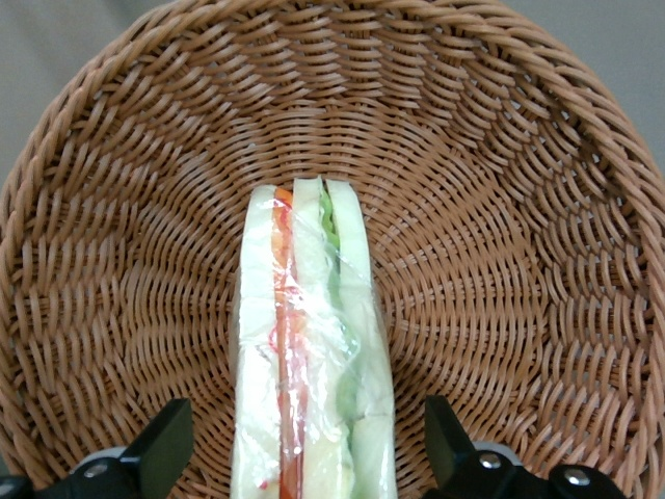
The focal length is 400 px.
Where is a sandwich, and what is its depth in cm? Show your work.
Location: (312, 352)
Endpoints: (235, 338), (382, 338)
Size in pixels = 382 − 235 = 147 px
Real size ≈ 5.3 cm
Distance from the camera = focal length × real size ÷ size in pixels = 400 × 5.3 ÷ 147 = 14.4 cm
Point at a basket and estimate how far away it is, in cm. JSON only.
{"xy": [541, 239], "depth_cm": 19.3}
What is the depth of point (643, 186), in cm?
15.3
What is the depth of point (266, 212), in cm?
16.2
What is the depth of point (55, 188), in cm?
17.9
